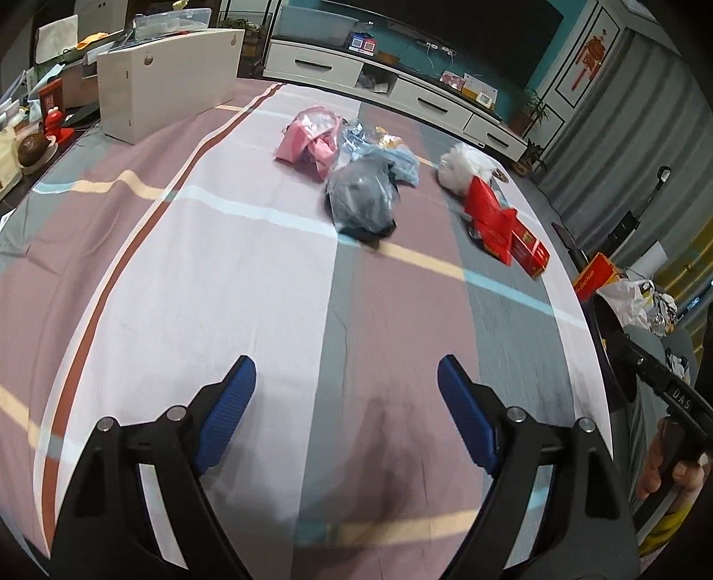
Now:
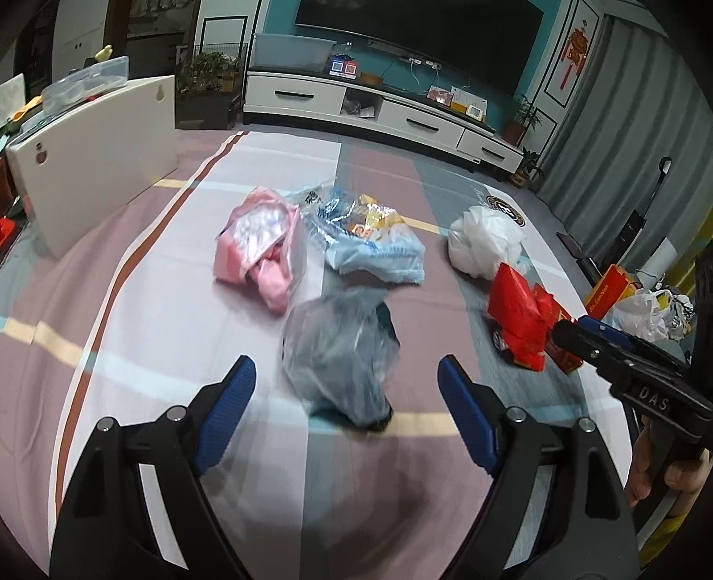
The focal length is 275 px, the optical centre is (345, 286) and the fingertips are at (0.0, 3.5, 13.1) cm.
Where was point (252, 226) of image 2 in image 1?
[314, 120]
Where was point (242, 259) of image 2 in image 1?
[308, 134]
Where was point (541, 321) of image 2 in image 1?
[505, 219]
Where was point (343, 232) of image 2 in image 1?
[364, 142]
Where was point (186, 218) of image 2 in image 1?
[247, 127]
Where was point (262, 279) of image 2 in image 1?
[317, 148]
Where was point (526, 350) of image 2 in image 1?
[494, 238]
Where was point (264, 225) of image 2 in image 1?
[321, 121]
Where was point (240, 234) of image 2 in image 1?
[306, 122]
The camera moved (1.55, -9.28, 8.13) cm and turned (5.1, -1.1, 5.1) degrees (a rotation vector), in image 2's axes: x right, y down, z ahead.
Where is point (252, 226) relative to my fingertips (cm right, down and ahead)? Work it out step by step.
Same point in image 1: (314, 120)
Lens distortion: too large to triangulate
Depth ≈ 14.4 cm
Right of the camera ≈ -5.2 cm
Down from the camera ≈ -3.3 cm
From the fingertips = (right, down, depth) - fingertips = (-5.2, -3.3, 14.4) - (0.0, 3.5, 13.1) = (-5.2, -6.8, 1.3) cm
Between the fingers? no
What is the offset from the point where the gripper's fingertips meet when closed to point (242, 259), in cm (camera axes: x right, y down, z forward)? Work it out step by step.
Same point in image 1: (308, 134)
Lens distortion: too large to triangulate
Depth ≈ 13.9 cm
Right of the camera ≈ -5.5 cm
Down from the camera ≈ -1.4 cm
From the fingertips = (right, down, depth) - fingertips = (-5.5, -1.4, 13.9) - (0.0, 3.5, 13.1) = (-5.5, -4.9, 0.8) cm
Between the fingers? no
